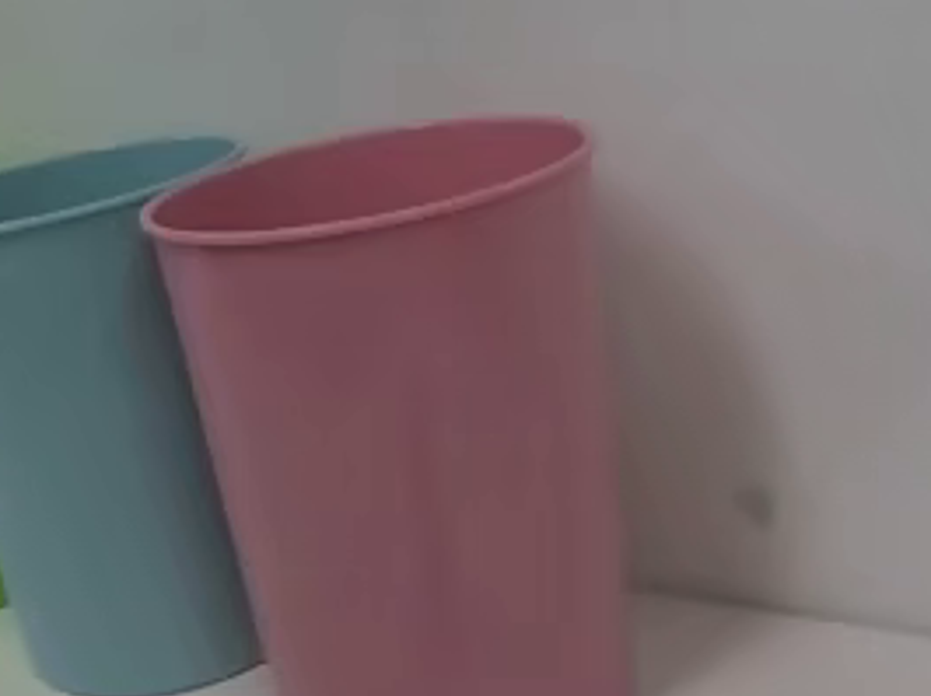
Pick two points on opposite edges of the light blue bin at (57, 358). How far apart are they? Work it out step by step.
Actual size ~ 26.6 cm
Opposite edges: (52, 163), (158, 694)
Size in the image = sqrt((158 - 52)**2 + (694 - 163)**2) = 541 px
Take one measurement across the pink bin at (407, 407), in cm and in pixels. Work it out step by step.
Actual size ~ 14.3 cm
Opposite edges: (222, 492), (609, 412)
Size in the image = sqrt((609 - 222)**2 + (492 - 412)**2) = 395 px
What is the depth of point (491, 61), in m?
0.561
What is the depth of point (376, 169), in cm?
56.2
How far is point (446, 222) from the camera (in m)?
0.423
